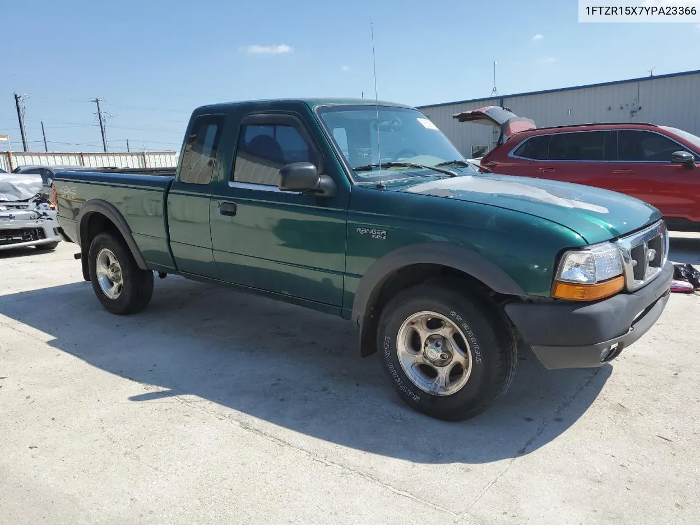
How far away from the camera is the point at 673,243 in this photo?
852cm

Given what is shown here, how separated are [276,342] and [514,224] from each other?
2.50 metres

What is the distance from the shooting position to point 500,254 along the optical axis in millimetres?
2762

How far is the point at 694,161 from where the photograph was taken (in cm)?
728

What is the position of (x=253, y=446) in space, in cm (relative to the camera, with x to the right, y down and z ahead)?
(-53, 101, 295)

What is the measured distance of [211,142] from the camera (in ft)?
14.0

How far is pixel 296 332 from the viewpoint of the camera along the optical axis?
480 centimetres

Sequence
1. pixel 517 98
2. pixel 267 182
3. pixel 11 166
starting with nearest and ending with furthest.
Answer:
pixel 267 182 → pixel 517 98 → pixel 11 166

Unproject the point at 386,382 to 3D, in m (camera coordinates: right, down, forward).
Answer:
(0.25, 0.84, 3.74)

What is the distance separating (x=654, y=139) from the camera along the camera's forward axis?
7.63 meters

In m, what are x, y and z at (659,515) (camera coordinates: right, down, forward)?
(1.33, 1.09, 2.31)

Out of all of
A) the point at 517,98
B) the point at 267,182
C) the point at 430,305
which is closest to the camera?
the point at 430,305

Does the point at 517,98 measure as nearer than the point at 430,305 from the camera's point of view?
No

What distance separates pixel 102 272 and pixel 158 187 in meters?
1.41

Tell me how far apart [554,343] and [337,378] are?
162 centimetres

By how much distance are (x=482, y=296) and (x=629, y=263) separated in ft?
2.57

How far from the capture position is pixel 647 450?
280 centimetres

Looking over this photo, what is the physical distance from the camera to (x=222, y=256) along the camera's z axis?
4205mm

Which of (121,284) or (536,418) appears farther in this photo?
(121,284)

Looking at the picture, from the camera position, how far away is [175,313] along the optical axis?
548 cm

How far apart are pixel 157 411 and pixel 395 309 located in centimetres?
163

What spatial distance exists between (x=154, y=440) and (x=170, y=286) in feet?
12.6
